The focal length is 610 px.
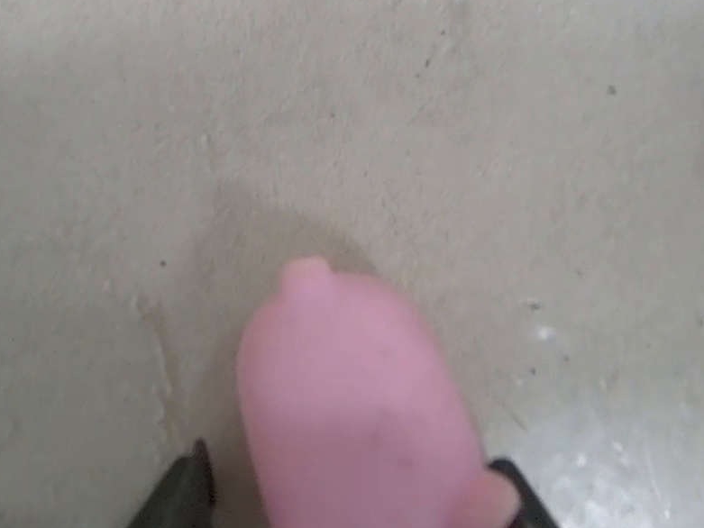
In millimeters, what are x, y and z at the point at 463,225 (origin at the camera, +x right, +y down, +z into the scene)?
(19, -7, 105)

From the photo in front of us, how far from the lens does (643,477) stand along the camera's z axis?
10.8 cm

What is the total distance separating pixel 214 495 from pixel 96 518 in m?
0.020

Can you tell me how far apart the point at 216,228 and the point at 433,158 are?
0.127 feet

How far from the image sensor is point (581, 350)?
10.6 centimetres

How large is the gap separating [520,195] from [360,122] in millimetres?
30

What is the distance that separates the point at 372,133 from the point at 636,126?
47mm

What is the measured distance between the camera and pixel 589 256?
10.5cm

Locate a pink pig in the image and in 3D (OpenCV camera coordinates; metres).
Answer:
(352, 416), at (0.000, 0.019, 0.089)

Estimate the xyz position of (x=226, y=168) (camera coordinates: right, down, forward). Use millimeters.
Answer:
(-22, -16, 103)

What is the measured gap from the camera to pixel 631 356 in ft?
0.350

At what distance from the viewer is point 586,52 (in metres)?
0.103

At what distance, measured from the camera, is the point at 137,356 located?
0.344 feet

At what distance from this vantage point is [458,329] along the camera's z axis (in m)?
0.106

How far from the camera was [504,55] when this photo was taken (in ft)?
0.338
